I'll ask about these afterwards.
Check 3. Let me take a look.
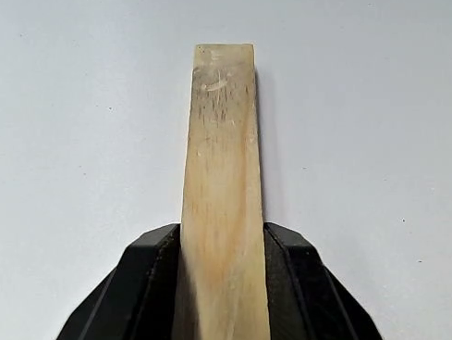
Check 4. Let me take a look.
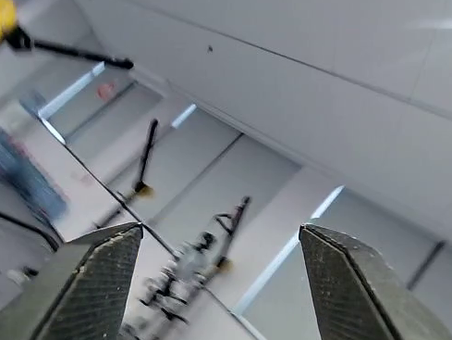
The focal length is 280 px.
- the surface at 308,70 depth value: 226.0 cm
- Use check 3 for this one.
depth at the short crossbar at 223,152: 10.6 cm
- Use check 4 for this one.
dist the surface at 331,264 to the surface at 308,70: 239.3 cm
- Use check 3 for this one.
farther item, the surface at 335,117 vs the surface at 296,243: the surface at 335,117
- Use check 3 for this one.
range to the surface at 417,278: 9.9 cm
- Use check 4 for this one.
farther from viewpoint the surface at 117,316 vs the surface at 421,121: the surface at 421,121
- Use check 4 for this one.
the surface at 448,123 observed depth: 170.0 cm
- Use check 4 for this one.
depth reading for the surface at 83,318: 6.0 cm
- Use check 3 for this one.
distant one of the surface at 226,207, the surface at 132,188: the surface at 132,188
